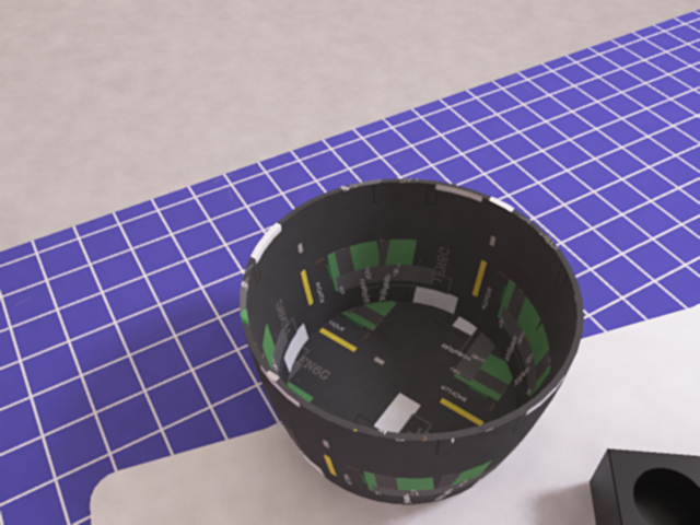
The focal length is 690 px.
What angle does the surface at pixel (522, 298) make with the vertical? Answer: approximately 9°
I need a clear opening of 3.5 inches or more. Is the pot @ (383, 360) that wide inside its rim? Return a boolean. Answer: true
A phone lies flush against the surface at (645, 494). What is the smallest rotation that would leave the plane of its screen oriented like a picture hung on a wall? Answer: approximately 90°
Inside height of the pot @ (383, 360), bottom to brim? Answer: approximately 3.0 inches
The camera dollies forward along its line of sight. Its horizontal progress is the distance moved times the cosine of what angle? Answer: approximately 47°
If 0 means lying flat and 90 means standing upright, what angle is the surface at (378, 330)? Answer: approximately 0°
